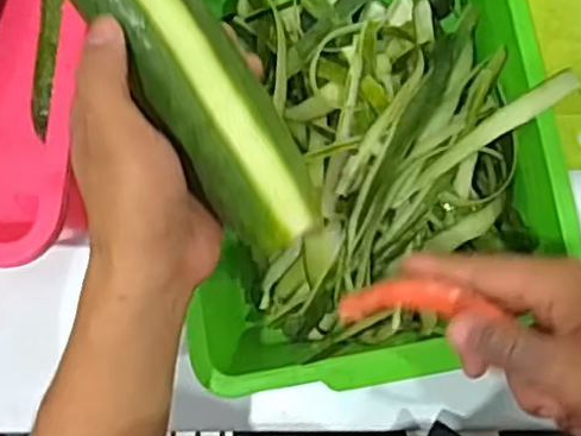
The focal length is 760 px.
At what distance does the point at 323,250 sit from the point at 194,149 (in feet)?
0.52

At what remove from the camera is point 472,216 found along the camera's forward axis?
486mm

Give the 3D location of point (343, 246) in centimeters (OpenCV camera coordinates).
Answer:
(3.5, 1.8, 49.4)

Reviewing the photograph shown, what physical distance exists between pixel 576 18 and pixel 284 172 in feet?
0.98

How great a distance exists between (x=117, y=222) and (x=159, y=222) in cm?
1.8

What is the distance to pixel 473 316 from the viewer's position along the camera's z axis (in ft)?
1.14

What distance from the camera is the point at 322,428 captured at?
539mm

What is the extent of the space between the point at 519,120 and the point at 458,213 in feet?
0.24

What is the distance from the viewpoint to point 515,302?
35.7cm

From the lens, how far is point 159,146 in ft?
1.12

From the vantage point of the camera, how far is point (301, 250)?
0.51 meters

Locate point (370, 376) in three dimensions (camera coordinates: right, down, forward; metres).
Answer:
(0.047, 0.090, 0.445)

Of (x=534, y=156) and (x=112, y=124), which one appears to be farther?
(x=534, y=156)

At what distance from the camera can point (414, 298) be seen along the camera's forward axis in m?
0.36

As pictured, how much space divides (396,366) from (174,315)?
0.14 meters

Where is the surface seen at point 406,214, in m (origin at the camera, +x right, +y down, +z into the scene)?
(0.074, -0.003, 0.479)

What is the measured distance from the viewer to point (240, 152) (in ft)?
1.19

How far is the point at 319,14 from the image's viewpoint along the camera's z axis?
527 mm

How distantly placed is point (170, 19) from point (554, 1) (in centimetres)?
32.5
